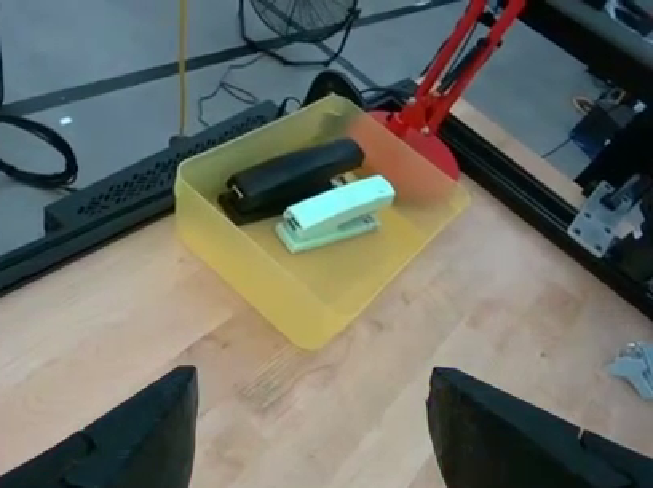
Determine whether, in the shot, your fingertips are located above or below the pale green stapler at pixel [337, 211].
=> The fingertips appear below the pale green stapler at pixel [337, 211] in the shot.
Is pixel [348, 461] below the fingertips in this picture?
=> Yes.
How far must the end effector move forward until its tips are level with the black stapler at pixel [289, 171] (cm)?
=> I'd say 40.2 centimetres.
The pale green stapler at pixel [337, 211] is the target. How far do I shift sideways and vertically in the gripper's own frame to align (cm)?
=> You'd move 6.0 centimetres to the right and 3.8 centimetres down.
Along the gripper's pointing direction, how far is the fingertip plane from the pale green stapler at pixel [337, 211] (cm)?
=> It's 38.4 centimetres.
